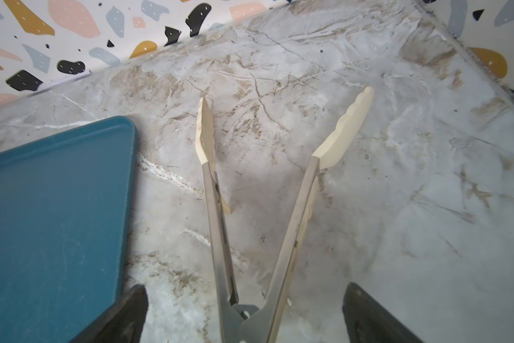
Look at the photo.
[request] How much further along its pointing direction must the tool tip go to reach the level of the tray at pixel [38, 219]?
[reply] Approximately 4.7 in
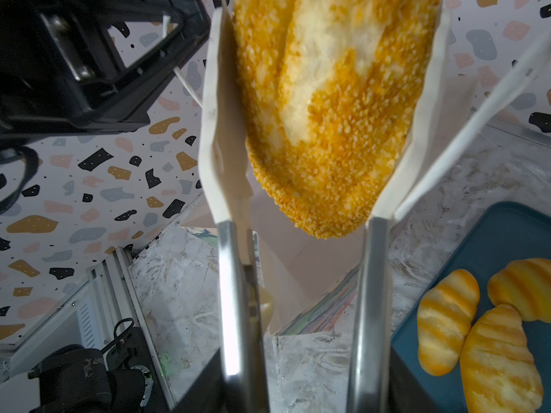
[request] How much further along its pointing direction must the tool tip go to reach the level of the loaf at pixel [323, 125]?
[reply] Approximately 1.2 in
